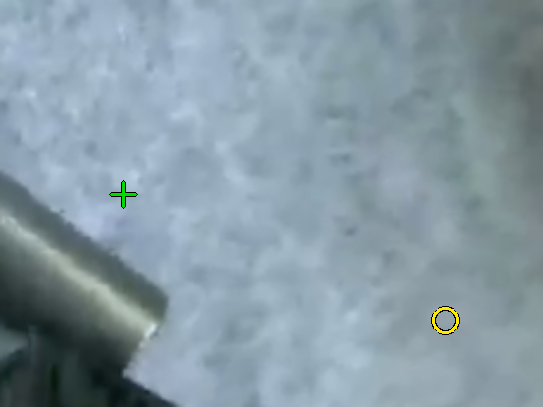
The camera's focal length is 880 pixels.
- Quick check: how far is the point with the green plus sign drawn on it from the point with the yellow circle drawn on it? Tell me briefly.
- That's roughly 55 mm.
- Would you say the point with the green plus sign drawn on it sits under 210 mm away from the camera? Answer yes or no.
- Yes
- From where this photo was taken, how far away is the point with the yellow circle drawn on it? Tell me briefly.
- It's roughly 146 mm from the lens.
